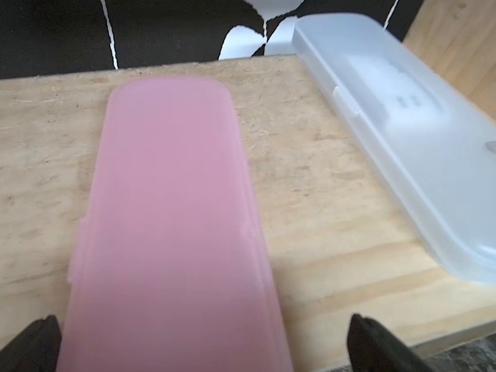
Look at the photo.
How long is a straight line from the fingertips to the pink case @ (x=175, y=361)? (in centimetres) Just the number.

1.3

